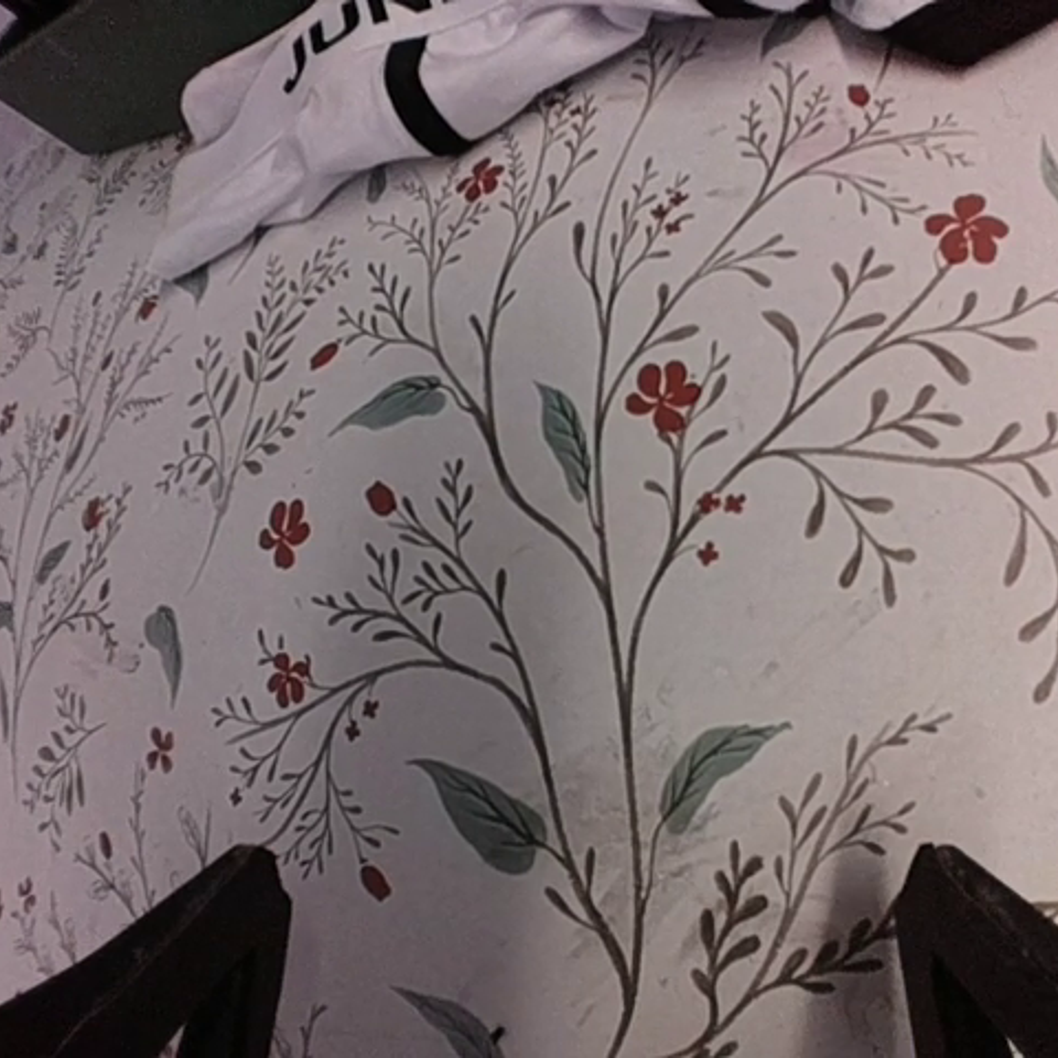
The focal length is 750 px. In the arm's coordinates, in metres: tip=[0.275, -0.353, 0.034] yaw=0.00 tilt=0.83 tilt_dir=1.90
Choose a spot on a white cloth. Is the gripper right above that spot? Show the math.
White cloth: pixel (369, 82)
Where the gripper would land: (651, 871)
Gap right in the image ≈ -0.064 m
Gap up in the image ≈ 0.187 m
Image right, in the arm's axes = (cos(yaw), sin(yaw)) = (cos(0.00), sin(0.00)) = (1.000, 0.000)
Image up, in the arm's axes = (-sin(yaw), cos(yaw)) = (0.000, 1.000)
Move = gap right × image right + gap up × image up = -0.064 × (1.000, 0.000) + 0.187 × (0.000, 1.000) = (-0.064, 0.187) m
Goal = tip + move = (0.275, -0.353) + (-0.064, 0.187) = (0.211, -0.166) m
Length of the move = √((-0.064)² + 0.187²) = 0.198 m
Lined up (within 0.02 m)? 0.198 ≥ 0.02, so no
